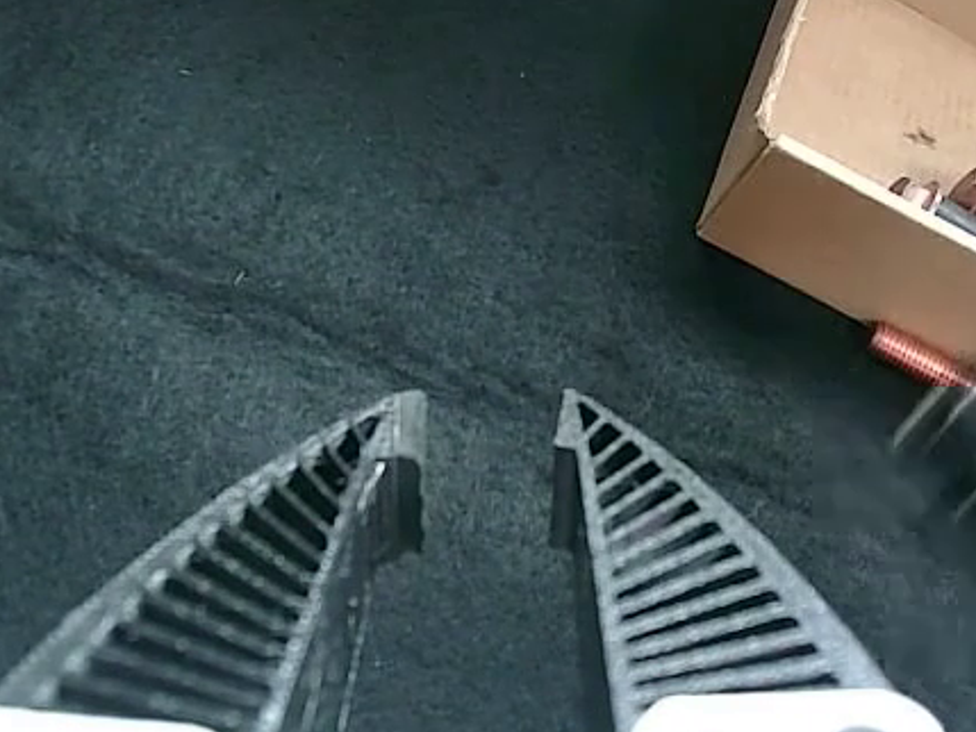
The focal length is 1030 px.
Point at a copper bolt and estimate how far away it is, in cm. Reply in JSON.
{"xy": [902, 351], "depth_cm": 24.3}
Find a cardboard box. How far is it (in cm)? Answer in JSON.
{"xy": [943, 44], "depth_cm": 32.3}
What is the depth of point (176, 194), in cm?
19.6
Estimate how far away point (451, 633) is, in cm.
16.8
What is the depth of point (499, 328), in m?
0.204
